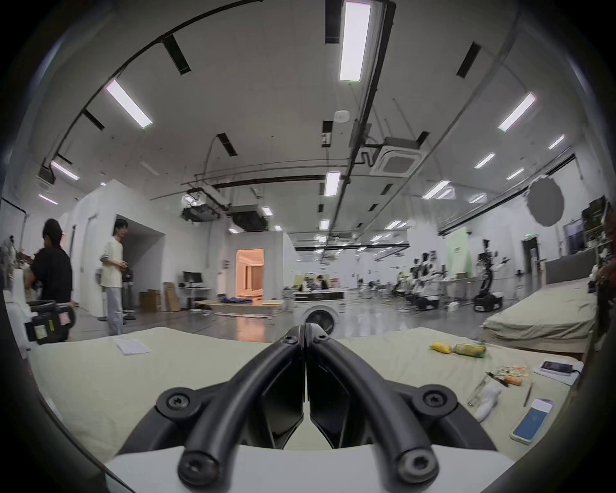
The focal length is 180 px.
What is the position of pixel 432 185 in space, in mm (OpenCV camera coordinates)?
(5785, -2868, 6972)

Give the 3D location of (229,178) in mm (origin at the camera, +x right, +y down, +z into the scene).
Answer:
(-3271, -2823, 6796)

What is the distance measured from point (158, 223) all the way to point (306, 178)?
181.31 inches

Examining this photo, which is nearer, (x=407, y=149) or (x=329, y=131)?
(x=407, y=149)

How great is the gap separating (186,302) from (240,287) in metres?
2.592

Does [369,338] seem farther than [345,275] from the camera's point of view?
No

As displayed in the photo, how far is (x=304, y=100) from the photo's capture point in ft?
12.226

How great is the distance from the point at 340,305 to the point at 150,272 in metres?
5.646

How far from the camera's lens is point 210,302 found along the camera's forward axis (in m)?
1.890

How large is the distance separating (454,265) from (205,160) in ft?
30.076

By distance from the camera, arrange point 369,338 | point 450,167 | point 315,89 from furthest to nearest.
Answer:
point 450,167 > point 315,89 > point 369,338

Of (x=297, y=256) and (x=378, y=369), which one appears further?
(x=297, y=256)

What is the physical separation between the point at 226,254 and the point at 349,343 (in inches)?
275.74

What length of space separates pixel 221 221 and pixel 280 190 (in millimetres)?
3185

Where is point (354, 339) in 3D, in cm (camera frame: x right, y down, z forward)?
(29.2, 58.4, 103.3)

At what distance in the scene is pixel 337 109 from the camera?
4012 millimetres

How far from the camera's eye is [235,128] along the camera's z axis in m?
4.472

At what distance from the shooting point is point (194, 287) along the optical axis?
17.066 ft

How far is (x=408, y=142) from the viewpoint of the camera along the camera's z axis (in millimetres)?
3014

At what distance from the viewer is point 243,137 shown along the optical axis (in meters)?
4.886

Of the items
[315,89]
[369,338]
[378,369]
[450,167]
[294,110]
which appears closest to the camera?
[378,369]

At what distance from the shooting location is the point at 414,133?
14.912 feet

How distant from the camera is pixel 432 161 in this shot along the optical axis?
5831mm
